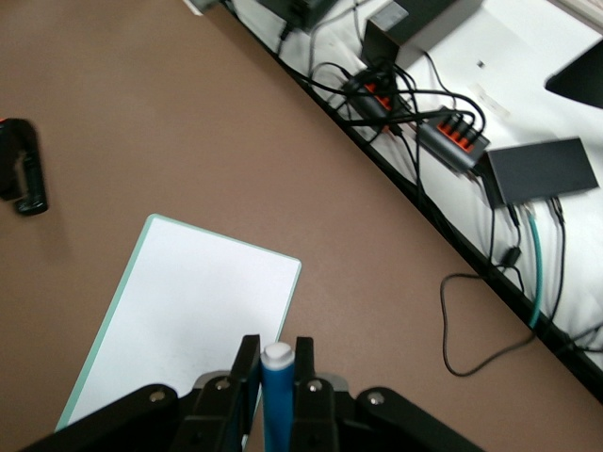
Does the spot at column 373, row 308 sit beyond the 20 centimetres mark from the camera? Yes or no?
yes
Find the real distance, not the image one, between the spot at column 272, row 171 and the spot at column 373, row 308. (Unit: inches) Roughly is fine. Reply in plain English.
The segment joining the spot at column 272, row 171 and the spot at column 373, row 308 has a length of 9 inches.
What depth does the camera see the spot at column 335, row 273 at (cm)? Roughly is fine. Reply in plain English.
The spot at column 335, row 273 sits 50 centimetres from the camera.
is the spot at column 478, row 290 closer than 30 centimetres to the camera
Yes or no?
no
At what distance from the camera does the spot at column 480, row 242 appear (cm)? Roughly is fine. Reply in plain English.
The spot at column 480, row 242 appears at a camera distance of 52 centimetres.
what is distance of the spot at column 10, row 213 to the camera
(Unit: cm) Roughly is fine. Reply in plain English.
The spot at column 10, row 213 is at a depth of 50 centimetres.
